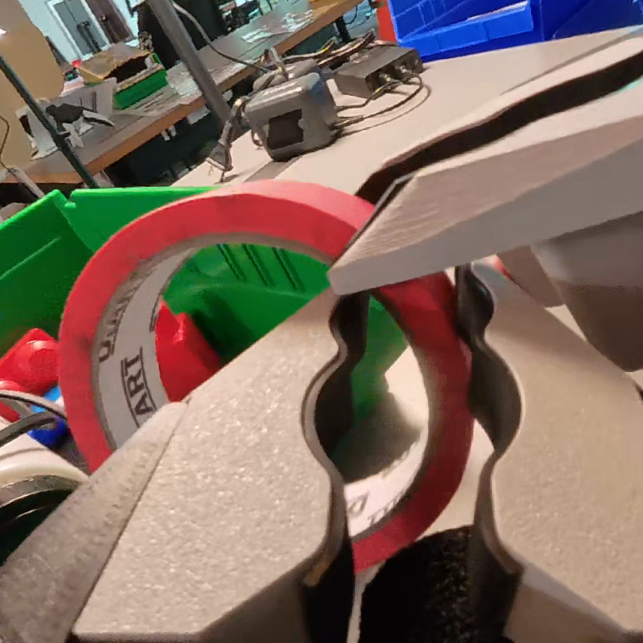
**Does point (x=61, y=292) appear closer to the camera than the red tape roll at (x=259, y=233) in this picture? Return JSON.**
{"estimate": false}

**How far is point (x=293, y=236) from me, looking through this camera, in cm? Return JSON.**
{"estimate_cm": 13.6}

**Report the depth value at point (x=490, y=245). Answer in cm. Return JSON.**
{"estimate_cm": 11.0}

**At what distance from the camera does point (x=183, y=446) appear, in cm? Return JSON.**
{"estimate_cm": 8.9}

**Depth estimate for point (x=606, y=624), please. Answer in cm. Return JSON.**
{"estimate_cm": 5.9}

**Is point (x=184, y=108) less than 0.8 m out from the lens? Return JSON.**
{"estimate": false}

